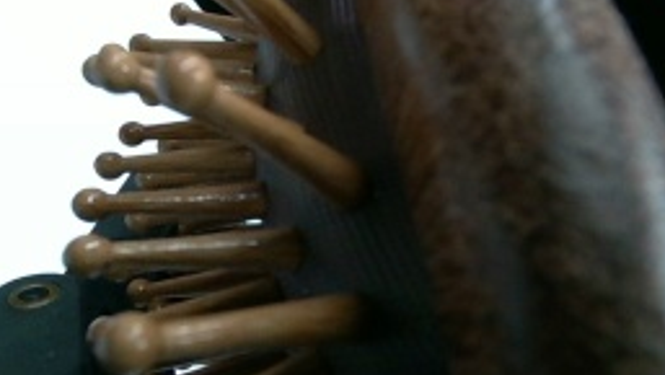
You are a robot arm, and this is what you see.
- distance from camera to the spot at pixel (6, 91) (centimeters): 30
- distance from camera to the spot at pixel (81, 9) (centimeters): 39
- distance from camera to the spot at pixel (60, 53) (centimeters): 35
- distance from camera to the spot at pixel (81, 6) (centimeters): 39
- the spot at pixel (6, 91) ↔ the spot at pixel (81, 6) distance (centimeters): 12
